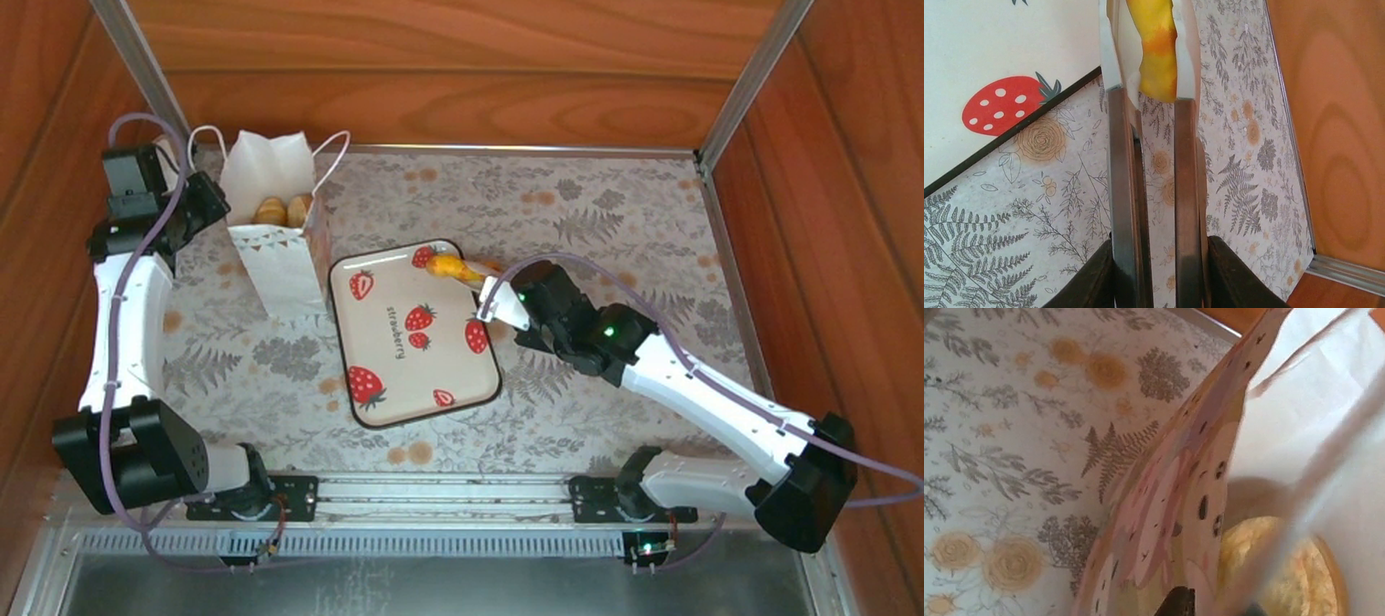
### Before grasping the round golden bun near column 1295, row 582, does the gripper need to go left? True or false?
False.

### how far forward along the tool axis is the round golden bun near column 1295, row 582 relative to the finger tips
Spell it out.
Eleven centimetres.

